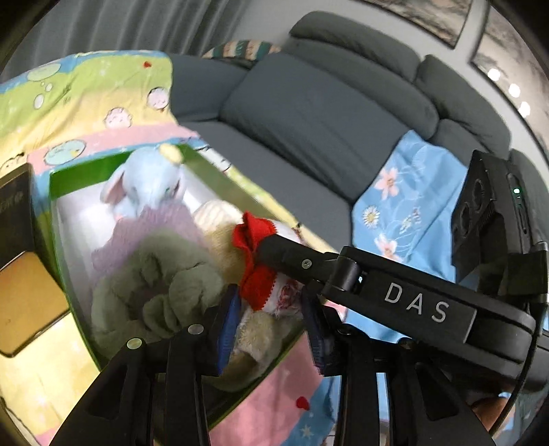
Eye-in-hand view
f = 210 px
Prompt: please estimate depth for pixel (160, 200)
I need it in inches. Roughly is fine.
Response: 7in

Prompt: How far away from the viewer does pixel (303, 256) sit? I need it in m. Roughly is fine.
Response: 0.10m

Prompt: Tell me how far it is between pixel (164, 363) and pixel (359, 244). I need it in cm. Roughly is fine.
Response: 42cm

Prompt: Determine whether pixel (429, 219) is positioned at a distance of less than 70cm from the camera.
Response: Yes

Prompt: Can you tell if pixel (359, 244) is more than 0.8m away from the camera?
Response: No

